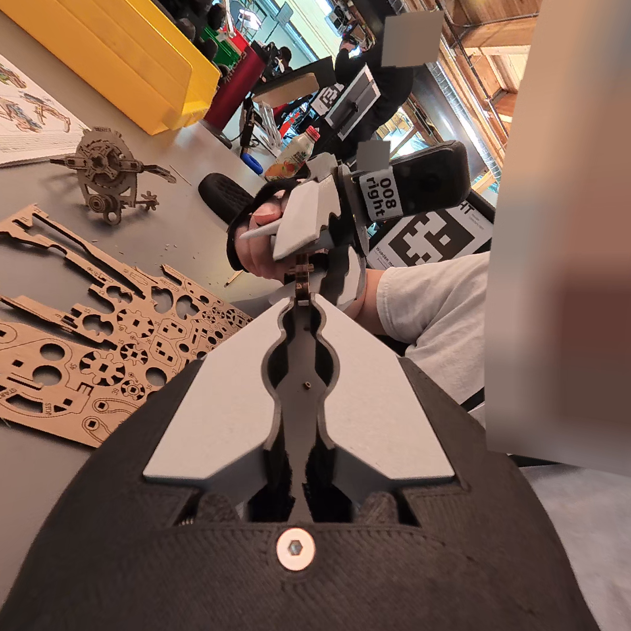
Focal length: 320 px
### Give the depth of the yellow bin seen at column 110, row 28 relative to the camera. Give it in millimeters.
361 mm

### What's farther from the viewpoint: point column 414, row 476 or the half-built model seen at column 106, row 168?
The half-built model seen at column 106, row 168

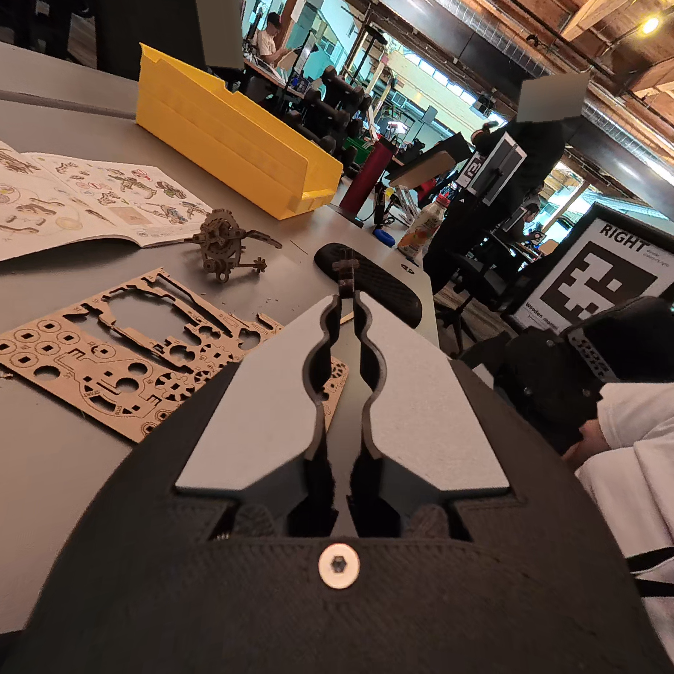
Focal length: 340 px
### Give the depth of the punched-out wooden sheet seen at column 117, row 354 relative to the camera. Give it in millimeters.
211 mm

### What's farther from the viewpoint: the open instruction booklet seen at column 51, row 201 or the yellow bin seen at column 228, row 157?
The yellow bin

